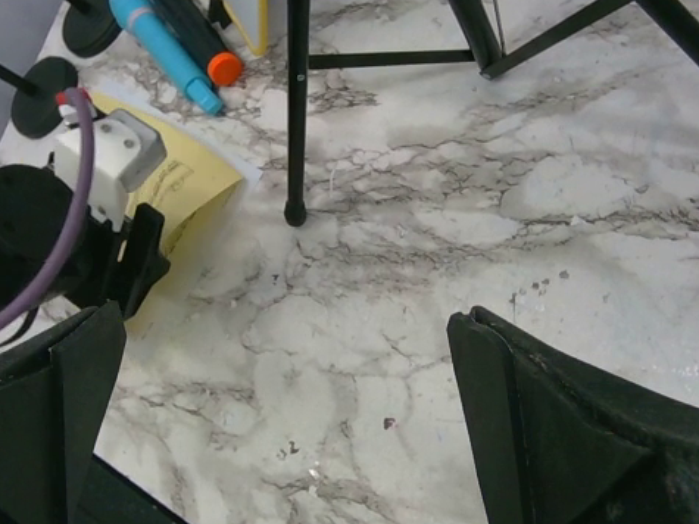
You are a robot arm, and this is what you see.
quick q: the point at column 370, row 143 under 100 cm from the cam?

Yep.

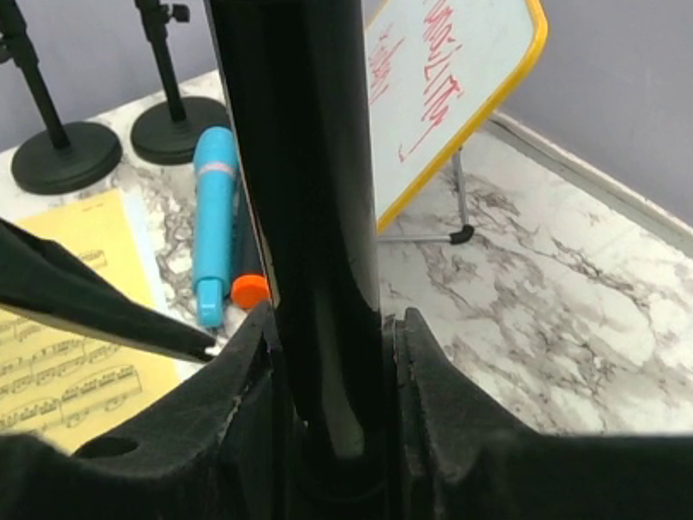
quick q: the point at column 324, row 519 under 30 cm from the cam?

Yep.

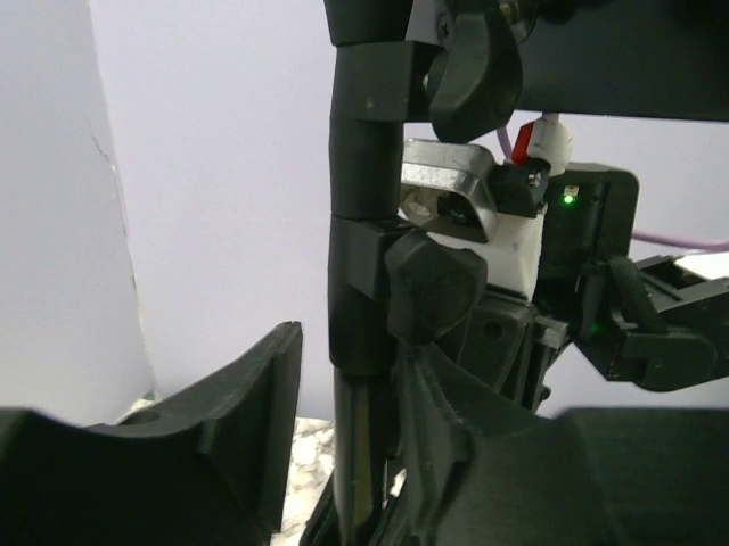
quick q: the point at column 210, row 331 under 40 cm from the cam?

Nope.

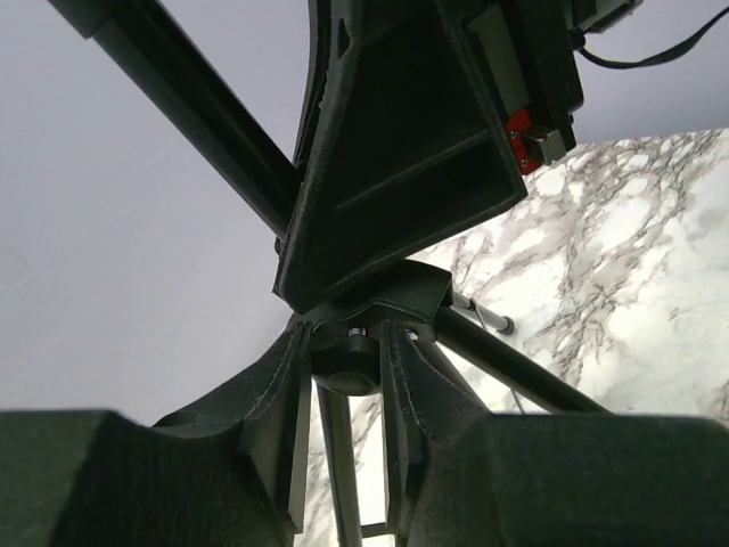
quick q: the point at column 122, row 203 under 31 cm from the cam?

Nope.

